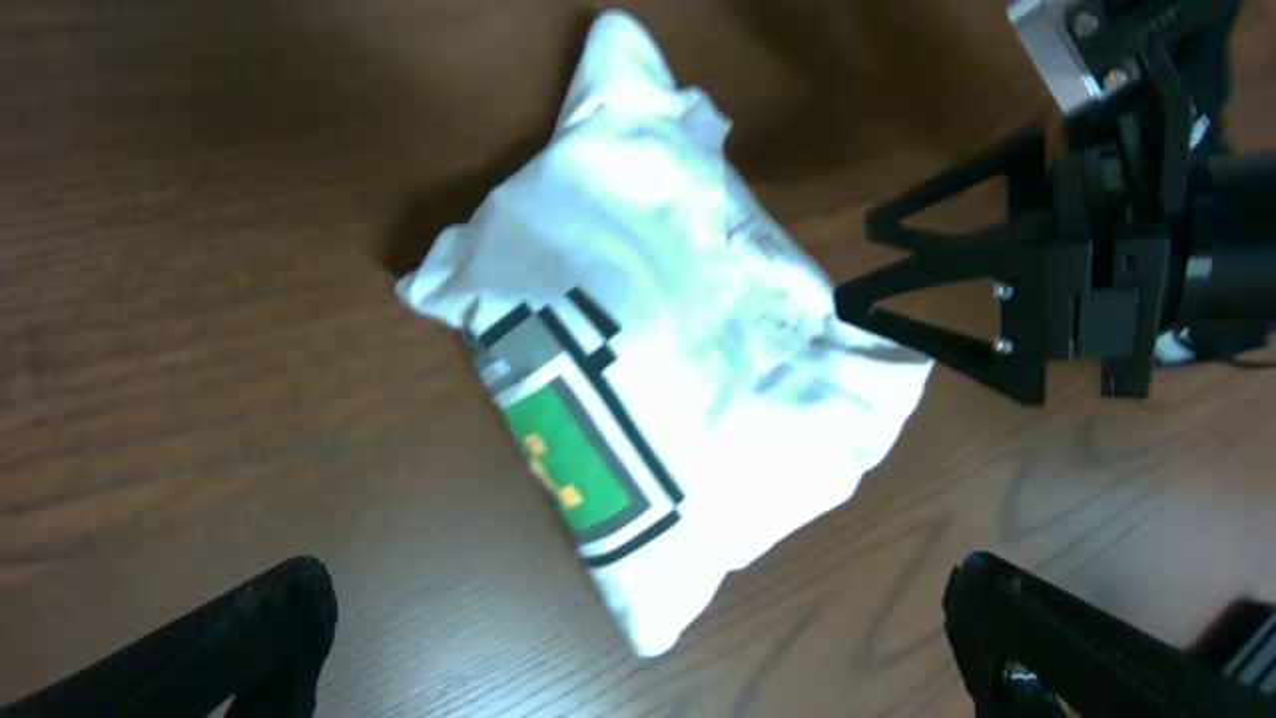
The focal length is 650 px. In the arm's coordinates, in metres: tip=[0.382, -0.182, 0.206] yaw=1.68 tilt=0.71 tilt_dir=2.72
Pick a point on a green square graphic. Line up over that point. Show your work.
Green square graphic: pixel (573, 471)
Going straight down, the gripper lands at: (446, 494)
Error right in the picture ≈ 0.041 m
Error up in the picture ≈ 0.013 m
Picture right, in the arm's axes = (cos(yaw), sin(yaw)) = (cos(1.68), sin(1.68)) = (-0.109, 0.994)
Picture up, in the arm's axes = (-sin(yaw), cos(yaw)) = (-0.994, -0.109)
Move = error right × picture right + error up × picture up = 0.041 × (-0.109, 0.994) + 0.013 × (-0.994, -0.109) = (-0.017, 0.039) m
Target = tip + move = (0.382, -0.182) + (-0.017, 0.039) = (0.365, -0.143) m
Distance to move = √((-0.017)² + 0.039²) = 0.043 m
Lined up before moving (within 0.02 m)? 0.043 ≥ 0.02, so no
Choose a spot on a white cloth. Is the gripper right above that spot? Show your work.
White cloth: pixel (706, 407)
Going straight down, the gripper lands at: (446, 494)
Error right in the picture ≈ 0.099 m
Error up in the picture ≈ 0.039 m
Picture right, in the arm's axes = (cos(yaw), sin(yaw)) = (cos(1.68), sin(1.68)) = (-0.109, 0.994)
Picture up, in the arm's axes = (-sin(yaw), cos(yaw)) = (-0.994, -0.109)
Move = error right × picture right + error up × picture up = 0.099 × (-0.109, 0.994) + 0.039 × (-0.994, -0.109) = (-0.050, 0.094) m
Target = tip + move = (0.382, -0.182) + (-0.050, 0.094) = (0.332, -0.088) m
Distance to move = √((-0.050)² + 0.094²) = 0.106 m
Lined up (within 0.02 m)? 0.106 ≥ 0.02, so no
